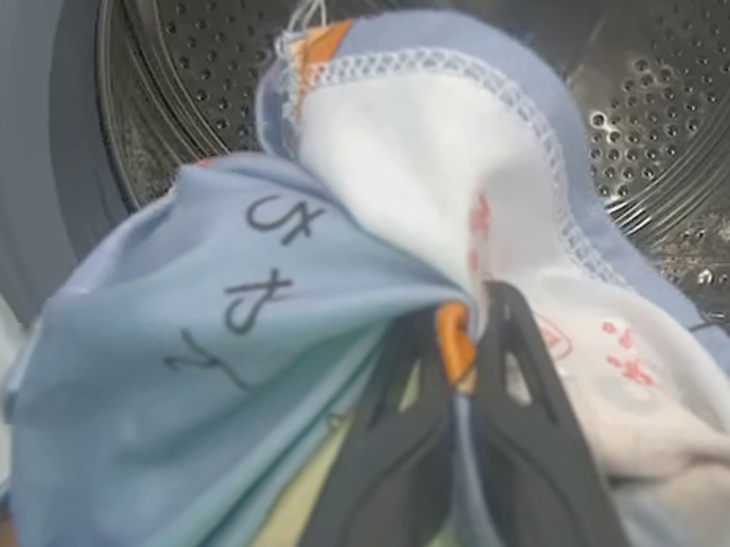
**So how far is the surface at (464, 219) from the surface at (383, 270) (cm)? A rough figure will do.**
1 centimetre

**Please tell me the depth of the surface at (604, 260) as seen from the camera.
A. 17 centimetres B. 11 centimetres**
B. 11 centimetres

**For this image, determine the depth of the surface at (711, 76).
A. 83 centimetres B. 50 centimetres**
B. 50 centimetres

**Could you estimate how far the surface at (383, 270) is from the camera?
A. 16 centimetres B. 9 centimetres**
B. 9 centimetres

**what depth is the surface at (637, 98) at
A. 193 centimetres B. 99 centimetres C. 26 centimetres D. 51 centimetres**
D. 51 centimetres

